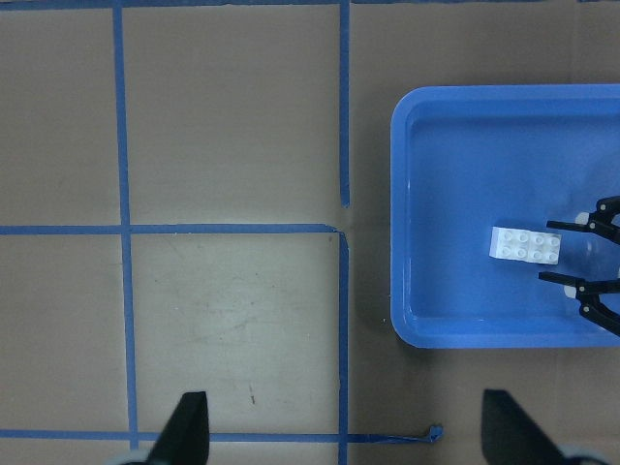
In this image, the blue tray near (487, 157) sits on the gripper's right.
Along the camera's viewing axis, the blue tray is forty-eight centimetres out.
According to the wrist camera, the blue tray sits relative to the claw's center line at ten centimetres up.
